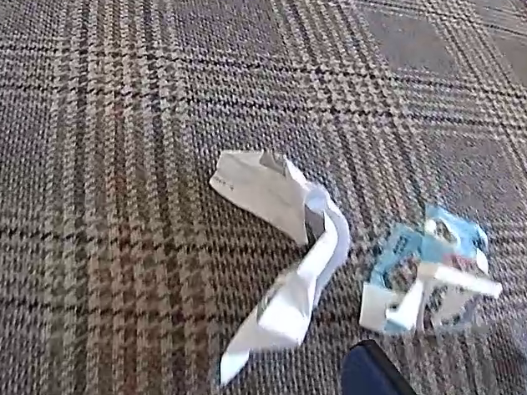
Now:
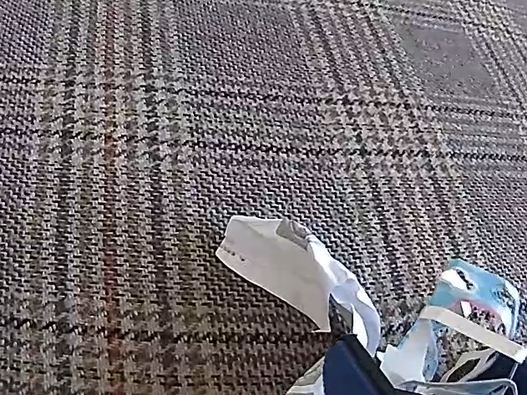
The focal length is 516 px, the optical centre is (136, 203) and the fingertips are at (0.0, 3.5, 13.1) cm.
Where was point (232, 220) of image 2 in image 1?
[222, 155]
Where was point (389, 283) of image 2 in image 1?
[358, 213]
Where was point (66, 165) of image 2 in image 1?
[82, 114]
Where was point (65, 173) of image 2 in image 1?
[81, 120]
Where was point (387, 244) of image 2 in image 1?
[356, 183]
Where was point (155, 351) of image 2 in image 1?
[160, 258]
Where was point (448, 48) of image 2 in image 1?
[412, 32]
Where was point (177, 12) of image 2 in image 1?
out of view
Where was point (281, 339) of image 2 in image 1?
[266, 251]
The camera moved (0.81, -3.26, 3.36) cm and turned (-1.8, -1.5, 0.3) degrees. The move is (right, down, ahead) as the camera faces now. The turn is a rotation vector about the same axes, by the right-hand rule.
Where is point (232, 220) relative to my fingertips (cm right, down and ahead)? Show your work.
Match in image 1: (222, 155)
Lens distortion: small
Corrected for the turn = (222, 155) rotated by (1.8, 1.5, -0.3) degrees = (236, 138)
Disparity in y = 138 − 220 = -82 px
Pixels from centre = 138 − 203 = -65 px
Depth = (focal length × move down − pixels from centre × move ahead) / disparity = (516 × (-3.26) − (-65) × 3.36) / (-82) = (-1682.16 − (-218.4)) / (-82) = -1463.76 / (-82) = 17.9 cm
Right of the camera = (x − centre x) × depth / focal length = (232 − 136) × 17.9 / 516 = 3.3 cm
Down from the camera = (y − centre y) × depth / focal length = (220 − 203) × 17.9 / 516 = 0.6 cm
Offset = (right, down, depth) − fingertips = (3.3, 0.6, 17.9) − (0.0, 3.5, 13.1) = (3.3, -2.9, 4.8) cm
If I closed now, would that point be between the fingertips? no
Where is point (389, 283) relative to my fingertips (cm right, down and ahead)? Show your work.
Match in image 1: (358, 213)
Lens distortion: too large to triangulate
Estimated depth ≈ 17.3 cm
Right of the camera ≈ 9.4 cm
Down from the camera ≈ 3.0 cm
Offset = (right, down, depth) − fingertips = (9.4, 3.0, 17.3) − (0.0, 3.5, 13.1) = (9.4, -0.5, 4.2) cm
If I closed now, would that point be between the fingertips? no
